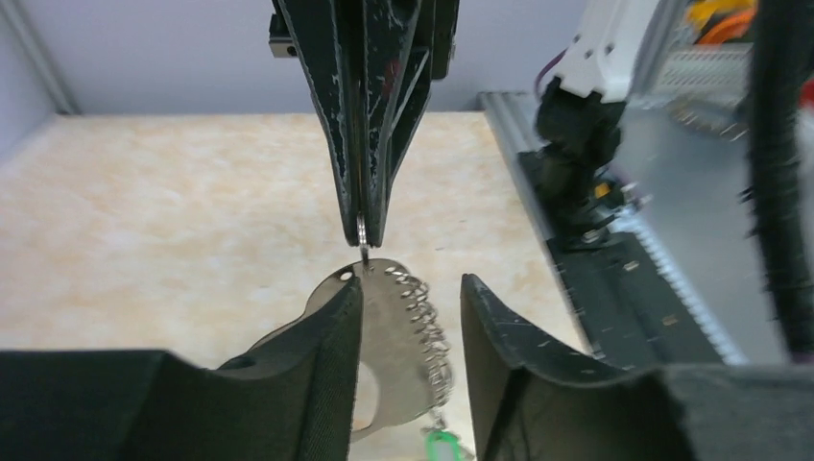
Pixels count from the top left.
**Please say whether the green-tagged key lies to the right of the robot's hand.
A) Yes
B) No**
A

